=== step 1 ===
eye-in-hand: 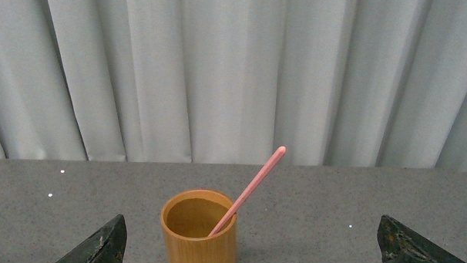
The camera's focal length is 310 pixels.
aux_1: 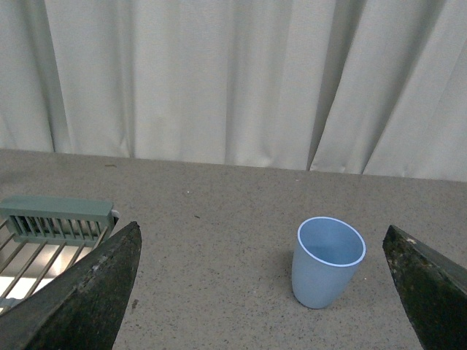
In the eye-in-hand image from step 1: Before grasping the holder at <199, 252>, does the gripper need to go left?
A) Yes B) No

A

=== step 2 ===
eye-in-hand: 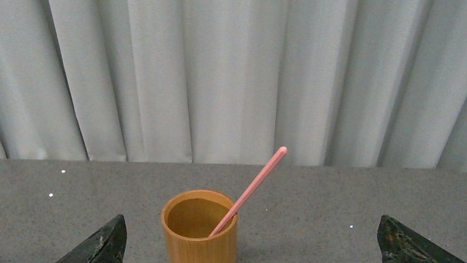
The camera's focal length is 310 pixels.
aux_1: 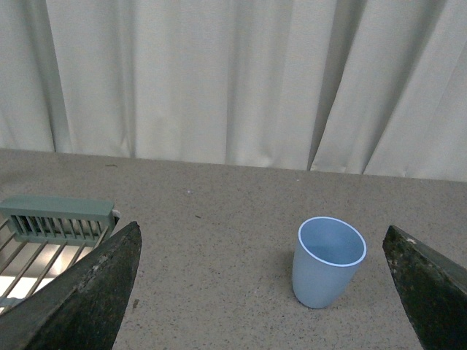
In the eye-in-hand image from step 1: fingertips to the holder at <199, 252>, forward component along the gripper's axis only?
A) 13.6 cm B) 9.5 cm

A

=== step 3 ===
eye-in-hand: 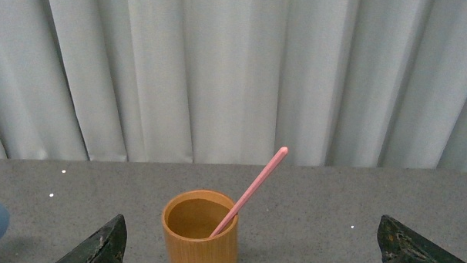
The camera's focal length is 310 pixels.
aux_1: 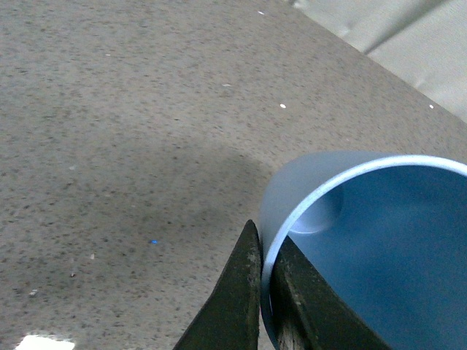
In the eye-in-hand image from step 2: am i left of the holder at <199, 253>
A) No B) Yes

A

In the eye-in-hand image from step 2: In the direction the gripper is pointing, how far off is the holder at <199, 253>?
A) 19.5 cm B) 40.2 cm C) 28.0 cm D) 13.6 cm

D

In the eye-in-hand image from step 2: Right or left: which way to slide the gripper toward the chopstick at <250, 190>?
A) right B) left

A

